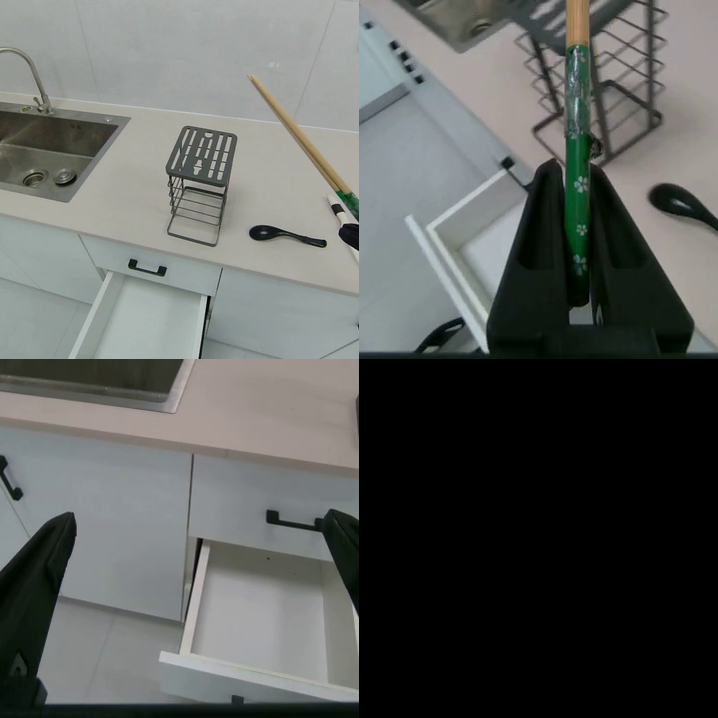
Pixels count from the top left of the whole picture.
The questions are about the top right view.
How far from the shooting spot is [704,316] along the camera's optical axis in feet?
0.968

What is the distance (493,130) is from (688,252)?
310 mm

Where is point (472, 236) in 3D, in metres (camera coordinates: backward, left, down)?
(-0.813, 0.163, 0.140)

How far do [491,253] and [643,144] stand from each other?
1.694ft

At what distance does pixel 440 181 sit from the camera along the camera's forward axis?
141.1 cm

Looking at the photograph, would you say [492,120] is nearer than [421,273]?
Yes

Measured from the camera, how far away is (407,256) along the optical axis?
128.4cm

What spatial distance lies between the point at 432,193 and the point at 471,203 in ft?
2.355

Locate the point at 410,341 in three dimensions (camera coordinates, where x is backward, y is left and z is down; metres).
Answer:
(-1.124, 0.437, 0.555)

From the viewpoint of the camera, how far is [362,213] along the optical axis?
1.451m

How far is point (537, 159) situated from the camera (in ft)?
1.440

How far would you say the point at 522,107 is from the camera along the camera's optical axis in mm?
503

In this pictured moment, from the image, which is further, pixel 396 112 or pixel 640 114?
pixel 396 112

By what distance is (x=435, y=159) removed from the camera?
1478mm

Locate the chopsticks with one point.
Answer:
(577, 199)

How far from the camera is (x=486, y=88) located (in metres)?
0.547

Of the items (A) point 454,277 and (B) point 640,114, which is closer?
(B) point 640,114

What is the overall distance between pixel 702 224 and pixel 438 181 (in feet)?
4.039
